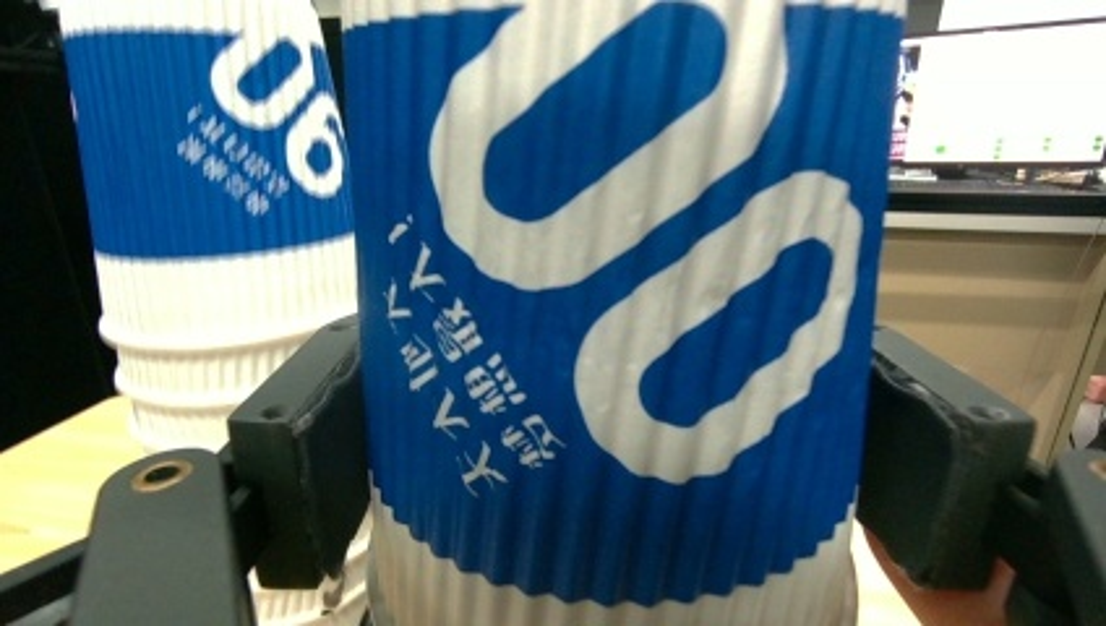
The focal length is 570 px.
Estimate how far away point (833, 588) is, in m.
0.065
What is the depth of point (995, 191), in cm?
104.1
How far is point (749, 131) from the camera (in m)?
0.046
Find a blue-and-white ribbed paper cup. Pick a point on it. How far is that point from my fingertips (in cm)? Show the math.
Where the fingertips would meet: pixel (596, 345), depth ≈ 11.2 cm
Blue-and-white ribbed paper cup: pixel (619, 152), depth ≈ 4.6 cm
Forward = object depth - fingertip depth = 4.6 - 11.2 = -6.6 cm
Right of the fingertips ≈ -0.3 cm
Down from the fingertips ≈ -2.0 cm
Total distance = √(forward² + right² + down²) = √((-6.6)² + (-0.3)² + (-2.0)²) = 6.9 cm
